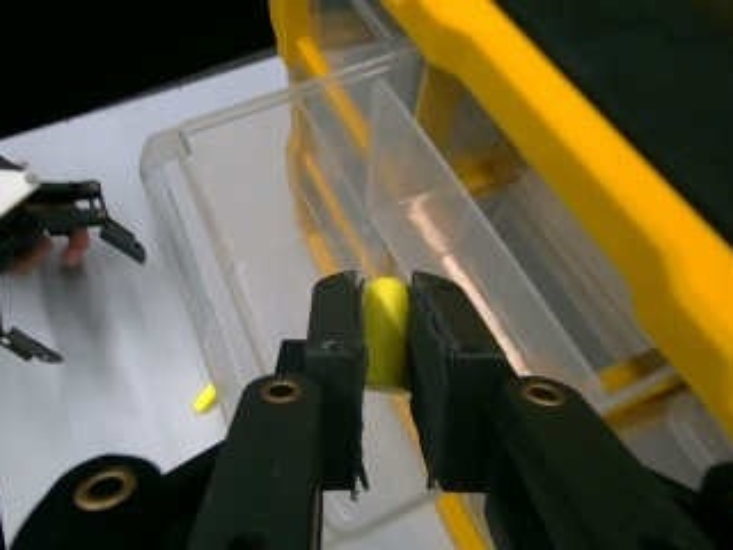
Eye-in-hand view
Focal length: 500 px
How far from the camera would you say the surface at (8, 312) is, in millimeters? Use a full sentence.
Along the camera's viewing axis, the surface at (8, 312) is 415 millimeters out.

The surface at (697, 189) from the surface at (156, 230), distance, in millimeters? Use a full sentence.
The surface at (697, 189) and the surface at (156, 230) are 445 millimeters apart.

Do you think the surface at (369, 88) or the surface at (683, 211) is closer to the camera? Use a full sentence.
Comparing how far the surface at (369, 88) and the surface at (683, 211) are from the camera, the nearer is the surface at (683, 211).

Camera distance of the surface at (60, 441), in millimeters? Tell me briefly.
The depth of the surface at (60, 441) is 369 millimeters.

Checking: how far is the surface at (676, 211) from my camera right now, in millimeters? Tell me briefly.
The surface at (676, 211) is at a depth of 109 millimeters.

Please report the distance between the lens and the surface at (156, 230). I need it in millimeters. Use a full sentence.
The distance from the camera to the surface at (156, 230) is 464 millimeters.

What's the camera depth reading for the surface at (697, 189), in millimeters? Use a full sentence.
The camera is separated from the surface at (697, 189) by 112 millimeters.

